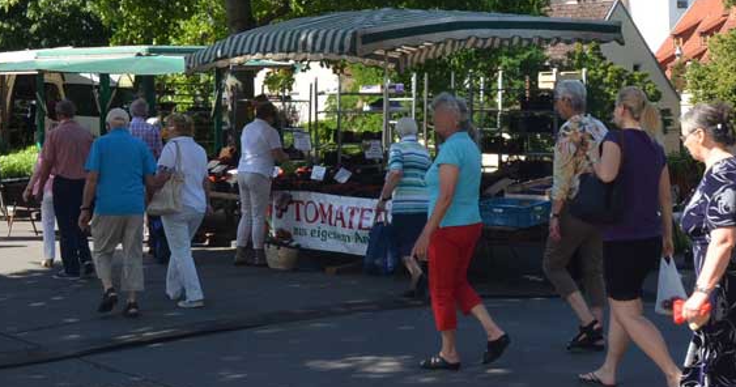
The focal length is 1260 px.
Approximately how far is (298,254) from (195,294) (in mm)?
2901

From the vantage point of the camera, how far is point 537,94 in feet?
51.7

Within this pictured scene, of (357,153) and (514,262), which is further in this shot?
(357,153)

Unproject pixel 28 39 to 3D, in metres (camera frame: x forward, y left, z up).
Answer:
(34.95, 9.55, 4.31)

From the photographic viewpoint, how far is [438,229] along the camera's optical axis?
785cm

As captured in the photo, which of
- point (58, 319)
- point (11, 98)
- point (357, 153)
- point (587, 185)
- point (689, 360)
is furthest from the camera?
point (11, 98)

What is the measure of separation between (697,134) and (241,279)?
24.1 ft

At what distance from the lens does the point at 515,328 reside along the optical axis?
9.77 m

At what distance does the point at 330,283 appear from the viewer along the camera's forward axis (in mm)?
12425

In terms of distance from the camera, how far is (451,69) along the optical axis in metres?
19.8

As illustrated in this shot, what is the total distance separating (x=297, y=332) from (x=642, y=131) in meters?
3.52

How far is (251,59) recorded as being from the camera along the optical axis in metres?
15.5

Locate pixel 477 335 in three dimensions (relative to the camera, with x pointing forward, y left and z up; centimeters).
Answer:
(958, -82, -106)

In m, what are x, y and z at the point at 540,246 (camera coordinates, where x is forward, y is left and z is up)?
(14.46, -1.95, -0.60)

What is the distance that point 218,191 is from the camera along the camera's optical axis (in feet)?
49.9

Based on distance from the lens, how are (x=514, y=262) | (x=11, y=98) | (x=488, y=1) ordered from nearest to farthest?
(x=514, y=262)
(x=488, y=1)
(x=11, y=98)

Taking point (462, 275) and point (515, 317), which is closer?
point (462, 275)

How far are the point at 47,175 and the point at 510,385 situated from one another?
6421mm

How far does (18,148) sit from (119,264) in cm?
1812

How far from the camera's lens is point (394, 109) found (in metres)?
19.3

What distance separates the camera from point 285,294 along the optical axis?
11.6 meters

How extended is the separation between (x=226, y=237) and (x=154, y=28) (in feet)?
30.6

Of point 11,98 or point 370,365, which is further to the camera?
point 11,98
